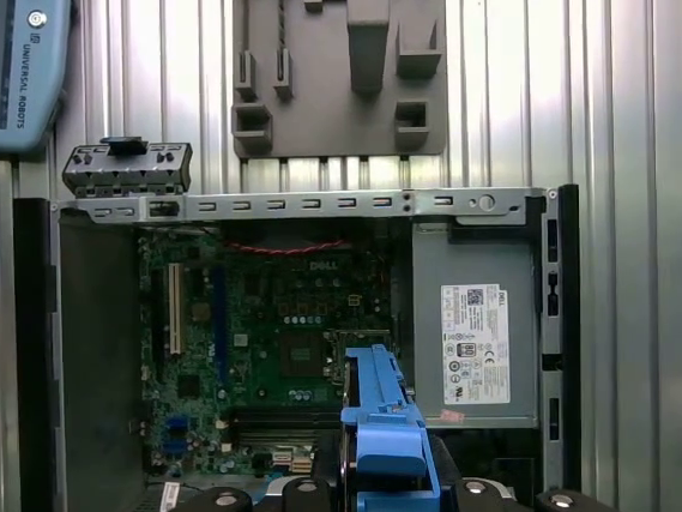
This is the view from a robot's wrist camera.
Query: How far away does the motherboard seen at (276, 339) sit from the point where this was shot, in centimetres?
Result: Roughly 45.2 cm.
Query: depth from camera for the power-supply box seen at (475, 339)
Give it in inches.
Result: Its depth is about 11.9 in.
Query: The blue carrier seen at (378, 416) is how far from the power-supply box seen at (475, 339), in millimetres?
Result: About 182 mm.
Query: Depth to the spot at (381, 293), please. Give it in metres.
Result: The depth is 0.446 m.
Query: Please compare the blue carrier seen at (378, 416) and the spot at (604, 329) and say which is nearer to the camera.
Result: The blue carrier seen at (378, 416) is nearer the lens.
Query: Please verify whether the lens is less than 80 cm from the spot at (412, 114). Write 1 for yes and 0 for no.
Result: 1
